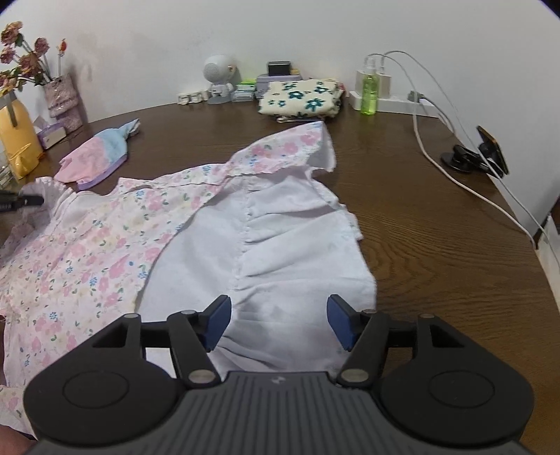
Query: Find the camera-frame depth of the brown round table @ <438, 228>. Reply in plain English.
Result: From the lens, the brown round table @ <438, 228> is about 24.3 centimeters away.
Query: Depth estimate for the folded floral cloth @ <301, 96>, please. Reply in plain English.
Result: From the viewpoint of this photo, the folded floral cloth @ <301, 96> is 42.7 centimeters away.
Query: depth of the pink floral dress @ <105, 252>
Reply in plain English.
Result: The z-distance from the camera to the pink floral dress @ <105, 252> is 23.7 centimeters.
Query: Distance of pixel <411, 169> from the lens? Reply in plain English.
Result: The scene depth at pixel <411, 169> is 32.4 centimeters.
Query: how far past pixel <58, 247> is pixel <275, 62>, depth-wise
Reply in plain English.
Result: Behind pixel <58, 247>, at a greater camera distance, sits pixel <275, 62>, by 29.8 centimeters.
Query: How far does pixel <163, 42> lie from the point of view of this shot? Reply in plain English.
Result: The camera's distance to pixel <163, 42> comes out to 54.9 centimeters.
